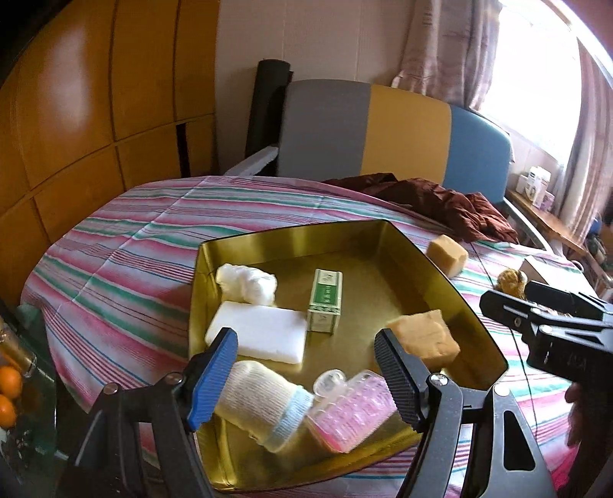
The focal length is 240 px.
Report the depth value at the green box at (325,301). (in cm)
Approximately 24.2 centimetres.
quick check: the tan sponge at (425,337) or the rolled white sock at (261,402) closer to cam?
The nearer one is the rolled white sock.
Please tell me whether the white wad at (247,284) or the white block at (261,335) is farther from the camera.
The white wad is further.
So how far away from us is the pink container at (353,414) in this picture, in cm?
Roughly 14.6 centimetres.
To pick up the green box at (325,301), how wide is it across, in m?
Best guess: 0.033 metres.
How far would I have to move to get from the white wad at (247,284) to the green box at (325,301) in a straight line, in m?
I'd say 0.086 metres.
